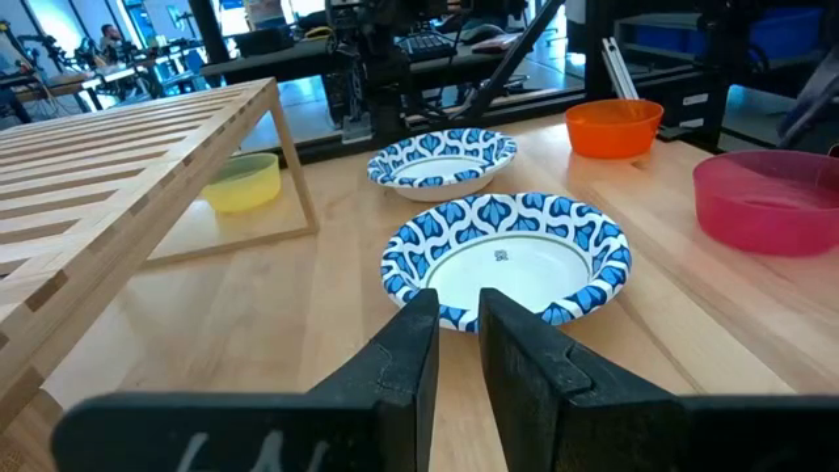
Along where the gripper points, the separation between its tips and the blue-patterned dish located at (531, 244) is 25.6cm.
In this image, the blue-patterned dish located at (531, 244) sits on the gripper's right.
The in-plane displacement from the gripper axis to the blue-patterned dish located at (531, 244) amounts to 8.5cm to the right and 7.7cm down.
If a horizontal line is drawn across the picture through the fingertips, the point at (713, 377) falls below it.
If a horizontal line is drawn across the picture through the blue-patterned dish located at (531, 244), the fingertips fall below it.
